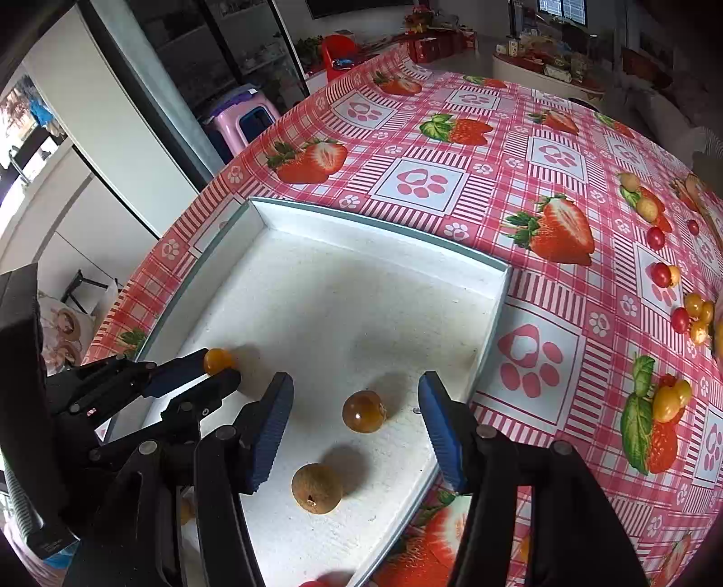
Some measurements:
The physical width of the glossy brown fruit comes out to 0.022 m.
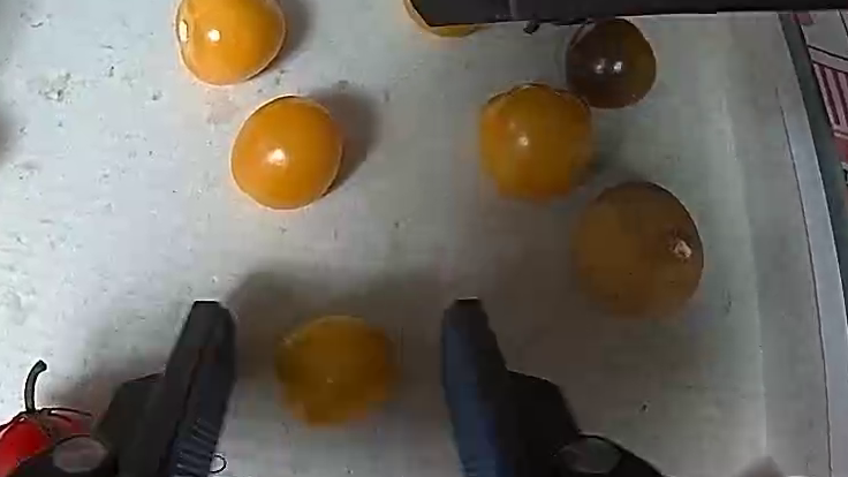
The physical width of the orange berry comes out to 0.020 m.
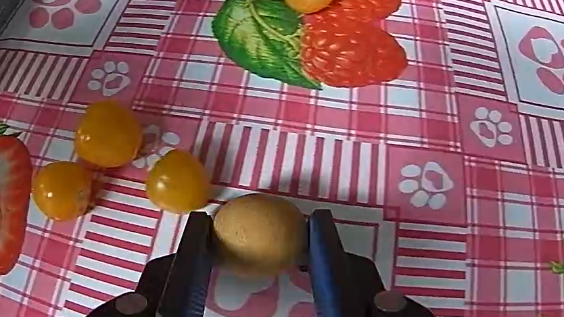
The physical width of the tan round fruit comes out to 0.025 m.
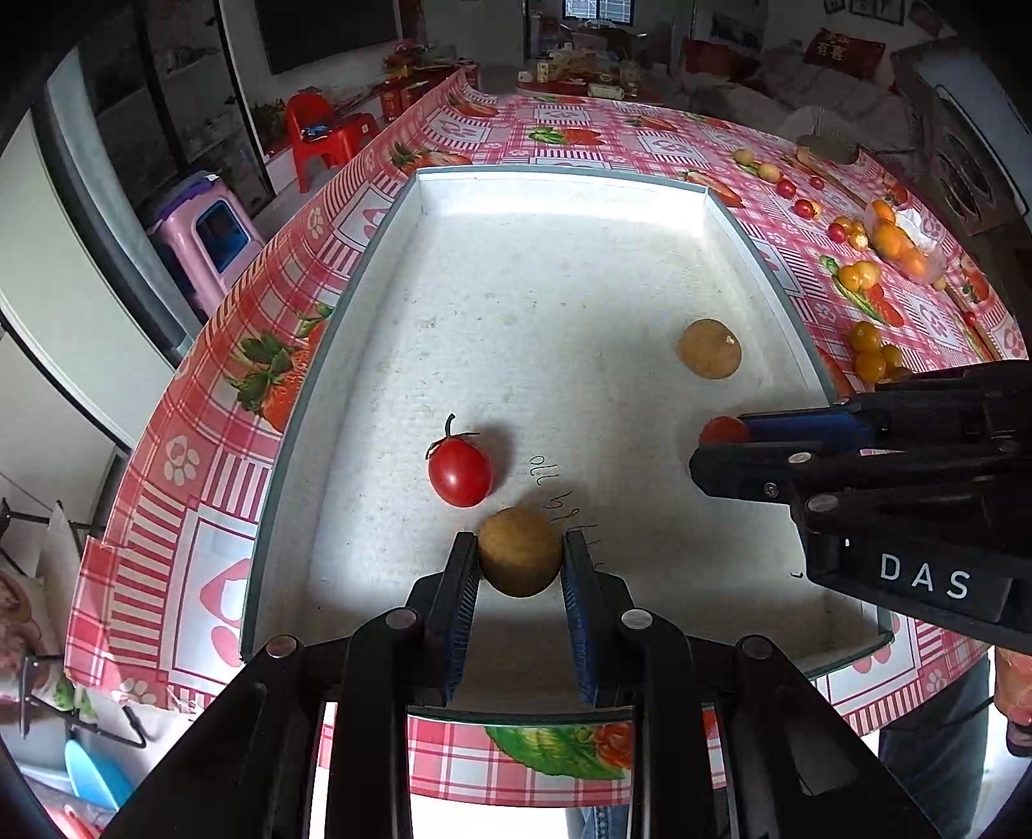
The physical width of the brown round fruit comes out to 0.024 m.
